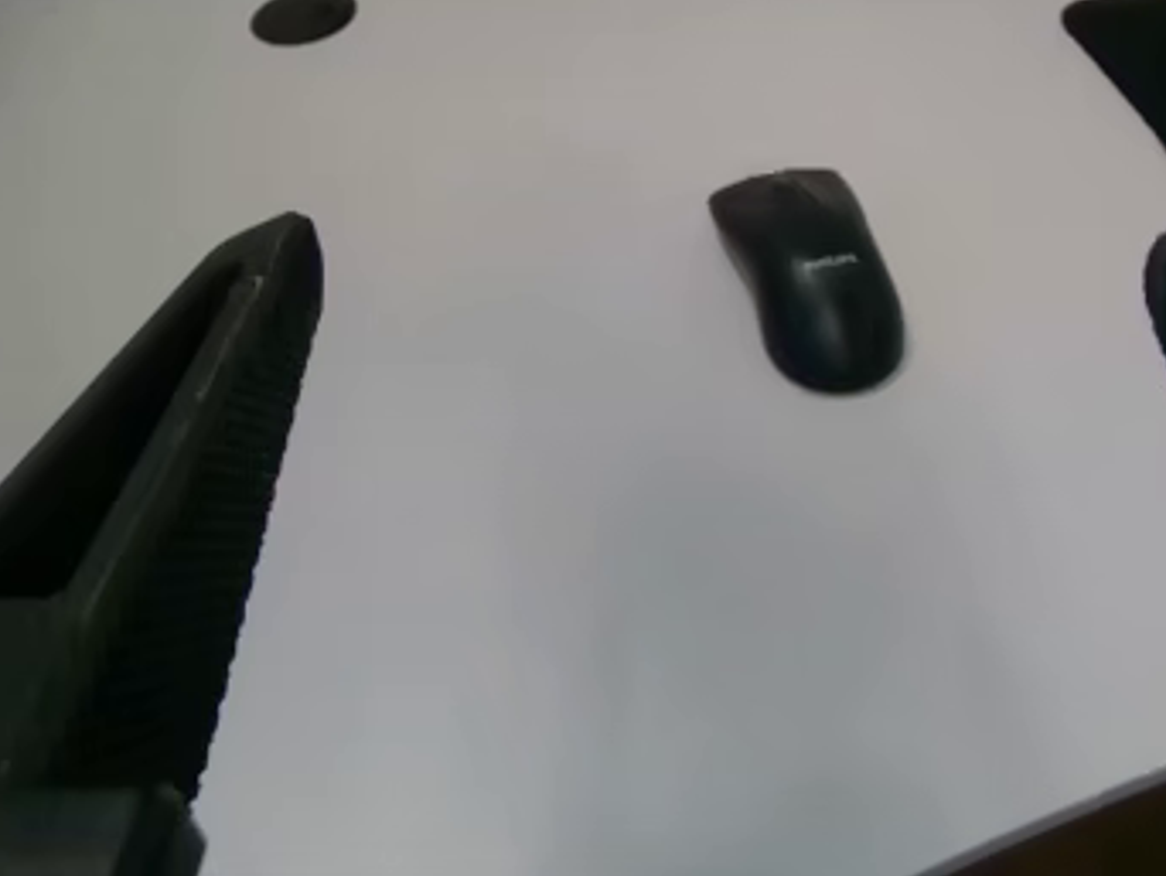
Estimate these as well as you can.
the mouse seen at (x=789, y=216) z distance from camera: 43.7 cm
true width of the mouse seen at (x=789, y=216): 4.9 cm
